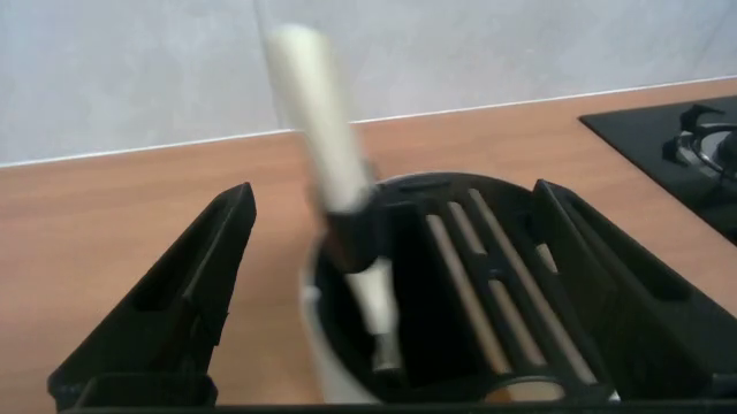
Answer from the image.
Need depth of the point at (19, 154) from the camera.
1) 60.6 cm 2) 42.1 cm 3) 29.3 cm
=> 1)
Need depth of the point at (30, 38) from the camera.
1) 310.0 cm 2) 92.4 cm 3) 169.3 cm 4) 50.5 cm
=> 4)
Need depth of the point at (151, 154) from the camera.
1) 13.8 cm 2) 60.0 cm 3) 28.7 cm 4) 125.4 cm
=> 2)
Need depth of the point at (603, 28) from the camera.
1) 24.2 cm 2) 67.3 cm 3) 40.4 cm 4) 112.2 cm
=> 2)
Need depth of the point at (43, 194) from the camera.
1) 28.7 cm 2) 15.9 cm 3) 51.8 cm 4) 93.5 cm
=> 3)
Need depth of the point at (189, 102) from the camera.
1) 61.1 cm 2) 90.3 cm
=> 1)
How far away from the viewer does the point at (31, 128) sit?
1) 33.8 cm 2) 58.6 cm 3) 101.7 cm 4) 176.5 cm
=> 2)
